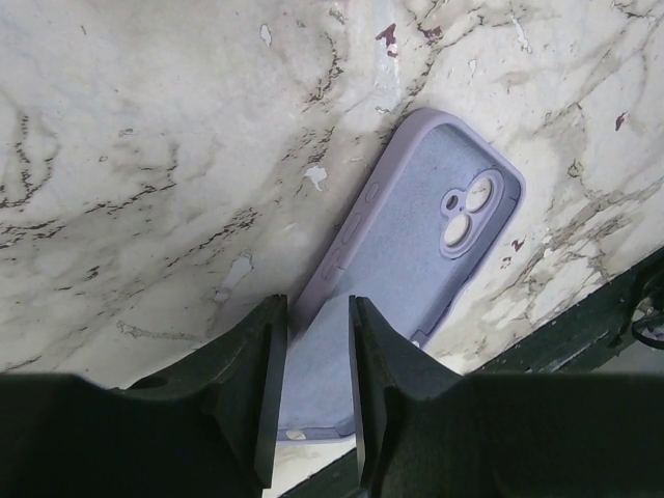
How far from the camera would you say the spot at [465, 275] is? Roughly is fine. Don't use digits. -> one hundred ninety-eight millimetres
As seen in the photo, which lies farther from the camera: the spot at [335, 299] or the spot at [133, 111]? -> the spot at [335, 299]
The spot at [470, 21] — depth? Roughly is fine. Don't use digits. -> one hundred thirty-two millimetres
